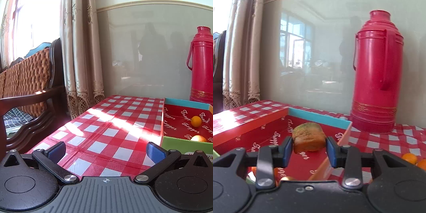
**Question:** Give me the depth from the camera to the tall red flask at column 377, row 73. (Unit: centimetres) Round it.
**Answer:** 37 centimetres

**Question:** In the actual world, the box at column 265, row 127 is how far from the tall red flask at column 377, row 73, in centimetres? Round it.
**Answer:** 31 centimetres

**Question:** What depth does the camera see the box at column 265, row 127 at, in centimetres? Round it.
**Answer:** 31 centimetres

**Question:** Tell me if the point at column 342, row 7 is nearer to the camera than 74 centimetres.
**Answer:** Yes

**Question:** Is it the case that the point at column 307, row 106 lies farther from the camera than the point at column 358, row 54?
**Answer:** Yes

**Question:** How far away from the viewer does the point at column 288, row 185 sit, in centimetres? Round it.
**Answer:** 5 centimetres

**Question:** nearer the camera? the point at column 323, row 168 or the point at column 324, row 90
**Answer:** The point at column 323, row 168

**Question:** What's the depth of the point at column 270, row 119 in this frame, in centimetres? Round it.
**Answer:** 32 centimetres

